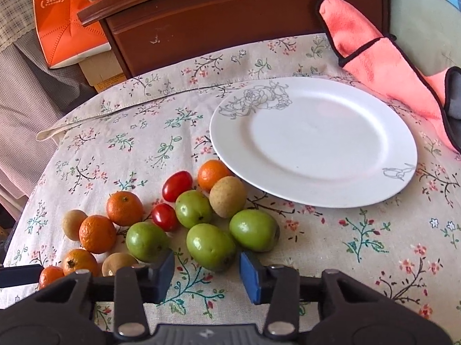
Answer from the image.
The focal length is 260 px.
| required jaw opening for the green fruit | 35 mm |
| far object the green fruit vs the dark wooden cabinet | The dark wooden cabinet |
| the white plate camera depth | 215 mm |
